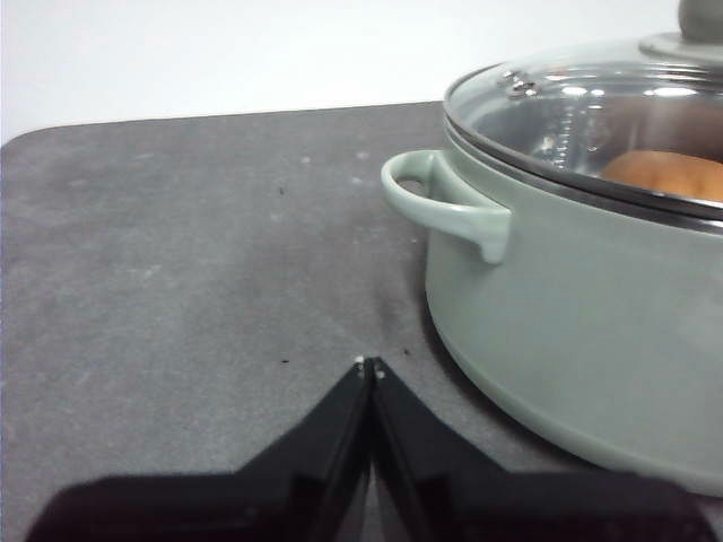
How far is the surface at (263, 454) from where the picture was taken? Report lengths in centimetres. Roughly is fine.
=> The depth of the surface at (263, 454) is 9 cm.
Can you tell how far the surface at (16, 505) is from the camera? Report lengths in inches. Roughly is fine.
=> In this image, the depth of the surface at (16, 505) is roughly 9 in.
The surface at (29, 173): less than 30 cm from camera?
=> no
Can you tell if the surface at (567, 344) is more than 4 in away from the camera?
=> yes
